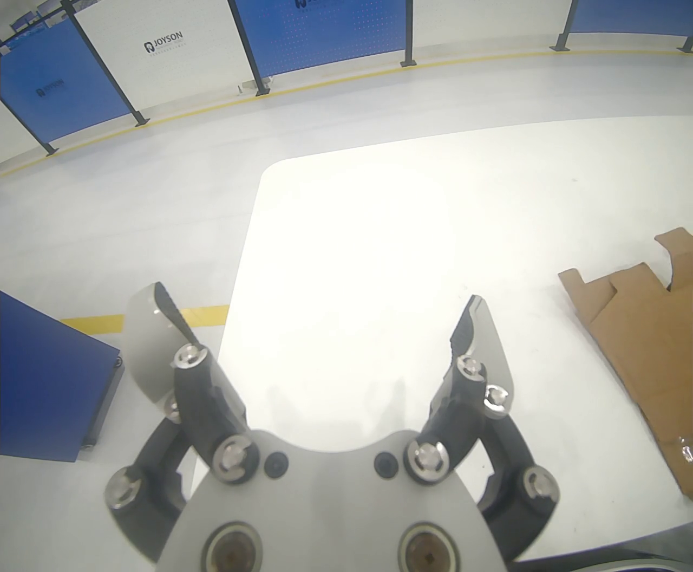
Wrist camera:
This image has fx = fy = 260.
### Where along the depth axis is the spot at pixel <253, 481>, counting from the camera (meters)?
Around 0.058 meters.

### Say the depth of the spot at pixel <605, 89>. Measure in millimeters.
Around 1749 millimeters.

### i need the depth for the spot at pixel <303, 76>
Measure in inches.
Around 103.2 inches.

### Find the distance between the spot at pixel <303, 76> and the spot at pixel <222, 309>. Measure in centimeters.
Around 272.7 centimeters.

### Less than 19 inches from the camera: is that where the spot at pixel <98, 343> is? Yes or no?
No.

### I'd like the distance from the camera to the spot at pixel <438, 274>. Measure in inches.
Around 12.7 inches.

